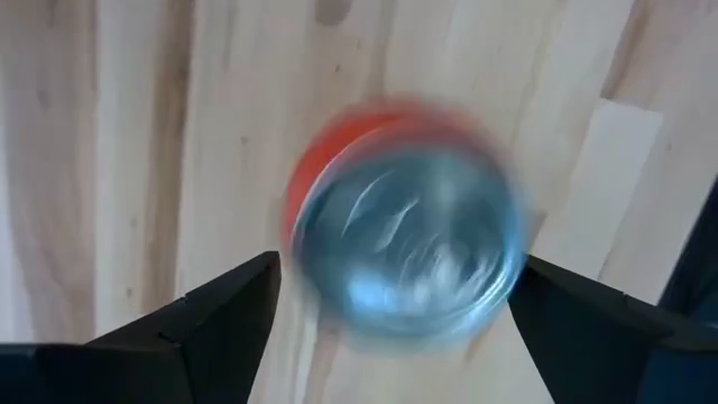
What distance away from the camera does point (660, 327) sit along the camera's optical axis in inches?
2.41

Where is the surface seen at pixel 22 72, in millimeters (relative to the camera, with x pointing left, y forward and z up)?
(166, 176, 65)

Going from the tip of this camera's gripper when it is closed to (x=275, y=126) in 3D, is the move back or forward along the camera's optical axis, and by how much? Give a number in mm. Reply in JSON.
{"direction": "forward", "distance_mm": 85}

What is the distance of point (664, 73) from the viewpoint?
0.669 ft

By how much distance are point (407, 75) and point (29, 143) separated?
199 millimetres

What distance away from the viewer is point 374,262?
3.47 inches

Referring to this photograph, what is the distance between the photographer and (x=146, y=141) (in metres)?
0.190

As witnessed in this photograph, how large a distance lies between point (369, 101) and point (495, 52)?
72mm

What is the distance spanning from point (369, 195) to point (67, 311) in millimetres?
227

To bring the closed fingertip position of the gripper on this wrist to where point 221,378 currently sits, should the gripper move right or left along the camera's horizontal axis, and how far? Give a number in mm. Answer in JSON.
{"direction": "left", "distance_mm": 38}

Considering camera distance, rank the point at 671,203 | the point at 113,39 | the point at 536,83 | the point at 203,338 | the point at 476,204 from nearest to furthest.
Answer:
the point at 203,338
the point at 476,204
the point at 113,39
the point at 536,83
the point at 671,203

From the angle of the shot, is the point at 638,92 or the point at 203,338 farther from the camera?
the point at 638,92

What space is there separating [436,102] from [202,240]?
0.503 feet

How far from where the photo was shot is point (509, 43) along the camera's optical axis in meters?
0.192

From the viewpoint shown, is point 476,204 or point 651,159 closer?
point 476,204

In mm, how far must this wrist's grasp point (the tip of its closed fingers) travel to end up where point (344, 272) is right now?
25

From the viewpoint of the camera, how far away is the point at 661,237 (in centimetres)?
23.4

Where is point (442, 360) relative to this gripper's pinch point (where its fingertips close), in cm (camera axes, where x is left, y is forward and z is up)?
(-4.5, 13.7, -8.7)

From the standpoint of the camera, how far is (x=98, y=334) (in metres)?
0.219

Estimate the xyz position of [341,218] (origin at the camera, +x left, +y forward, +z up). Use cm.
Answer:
(0.5, 8.6, -0.3)

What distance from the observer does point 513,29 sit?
0.191 metres

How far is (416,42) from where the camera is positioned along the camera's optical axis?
18.8cm

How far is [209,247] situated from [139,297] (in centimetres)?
5.4

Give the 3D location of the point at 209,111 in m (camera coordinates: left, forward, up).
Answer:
(0.079, 0.189, 0.049)

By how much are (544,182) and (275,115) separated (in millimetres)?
161

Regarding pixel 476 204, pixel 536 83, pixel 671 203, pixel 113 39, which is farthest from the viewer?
pixel 671 203

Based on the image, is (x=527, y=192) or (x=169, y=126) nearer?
(x=169, y=126)
